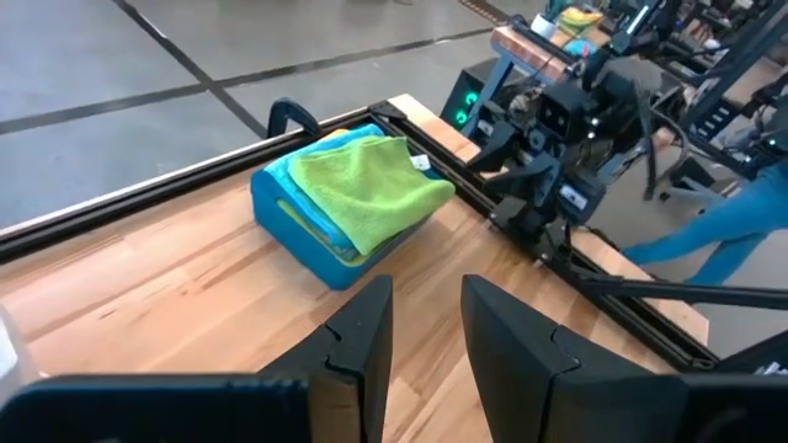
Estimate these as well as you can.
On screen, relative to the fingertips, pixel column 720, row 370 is lower.
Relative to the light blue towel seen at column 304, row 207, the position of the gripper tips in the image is lower.
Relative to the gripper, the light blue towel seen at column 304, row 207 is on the left.
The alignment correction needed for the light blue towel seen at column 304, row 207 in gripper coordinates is 124 millimeters left and 91 millimeters down.
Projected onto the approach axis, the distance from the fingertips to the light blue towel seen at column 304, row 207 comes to 368 millimeters.
